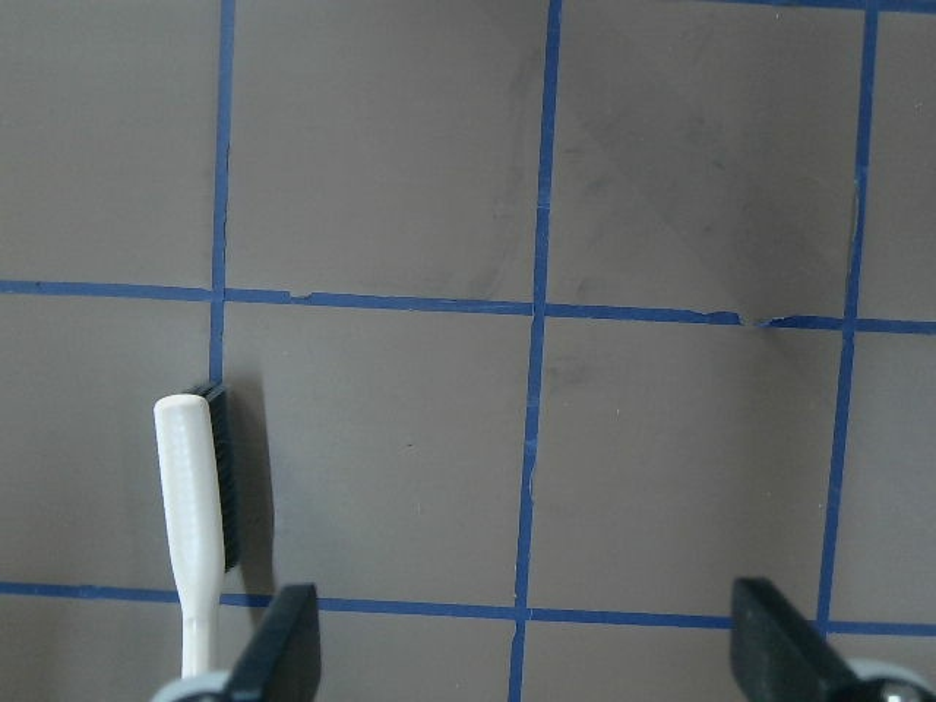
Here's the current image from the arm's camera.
### Is the gap between the fingertips and the brush smaller than 29 cm?
1) No
2) Yes
1

